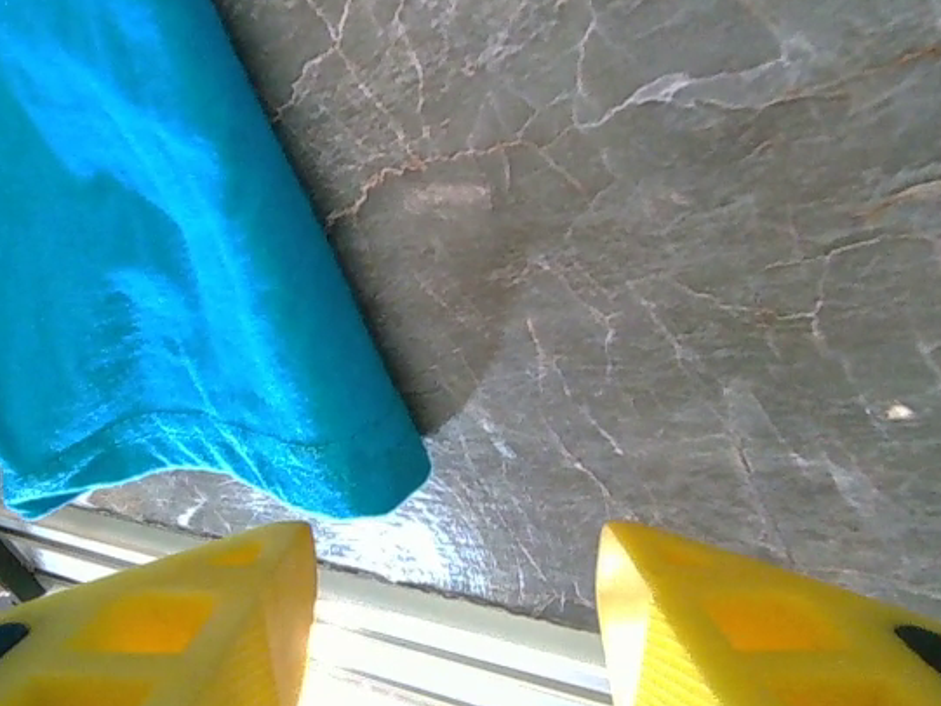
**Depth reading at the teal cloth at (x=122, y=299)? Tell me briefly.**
About 5.2 in.

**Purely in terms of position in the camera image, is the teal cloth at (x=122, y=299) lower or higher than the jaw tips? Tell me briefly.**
In the camera image, the teal cloth at (x=122, y=299) appears higher than the jaw tips.

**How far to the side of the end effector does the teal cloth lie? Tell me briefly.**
Maybe 2.6 in to the left.

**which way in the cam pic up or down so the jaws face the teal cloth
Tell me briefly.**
Needs to go up.

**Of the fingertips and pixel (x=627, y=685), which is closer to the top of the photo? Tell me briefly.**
The fingertips are closer to the top edge than pixel (x=627, y=685).

